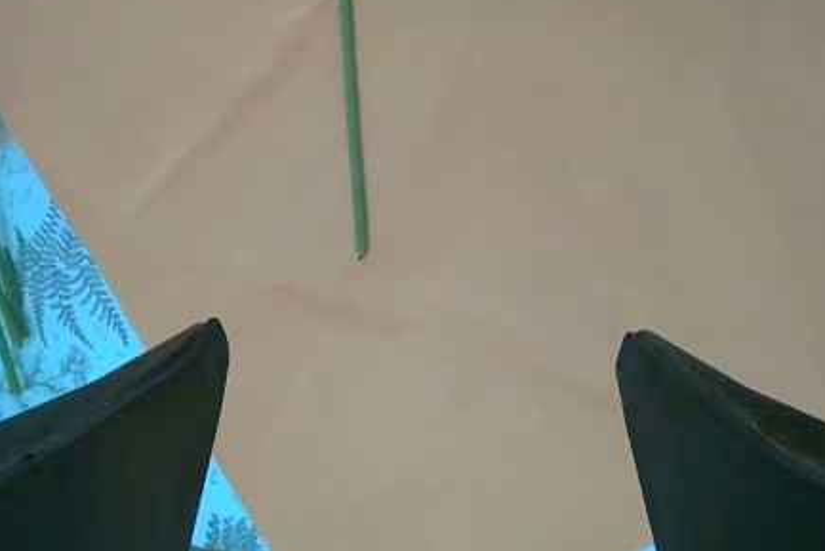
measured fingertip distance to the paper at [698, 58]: 7.5 in
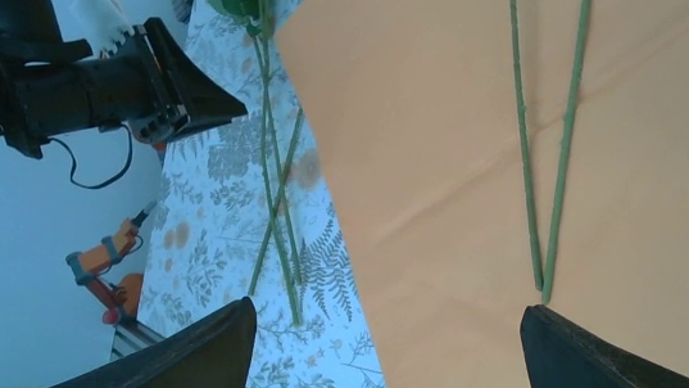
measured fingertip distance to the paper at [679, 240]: 9.0 in
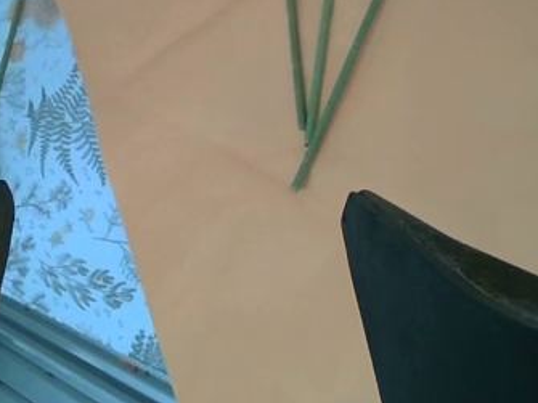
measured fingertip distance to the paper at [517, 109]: 9.0 in
